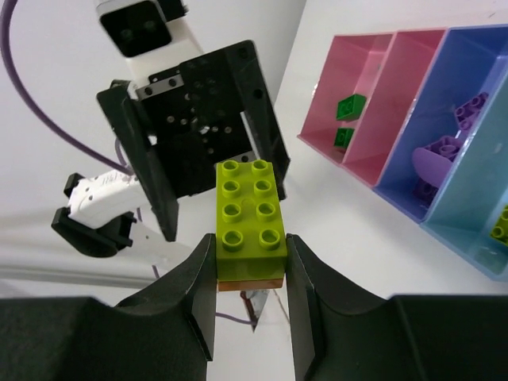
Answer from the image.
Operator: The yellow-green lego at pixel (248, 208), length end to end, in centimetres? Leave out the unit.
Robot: 6.4
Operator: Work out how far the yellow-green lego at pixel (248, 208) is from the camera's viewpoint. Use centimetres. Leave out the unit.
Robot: 15.0
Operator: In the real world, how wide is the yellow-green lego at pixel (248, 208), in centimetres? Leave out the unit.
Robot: 3.0
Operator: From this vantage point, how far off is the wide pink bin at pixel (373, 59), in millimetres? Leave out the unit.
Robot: 486
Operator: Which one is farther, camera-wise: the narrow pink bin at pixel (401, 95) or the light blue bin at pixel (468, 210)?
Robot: narrow pink bin
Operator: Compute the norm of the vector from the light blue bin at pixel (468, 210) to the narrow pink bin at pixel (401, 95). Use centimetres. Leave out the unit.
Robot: 16.8
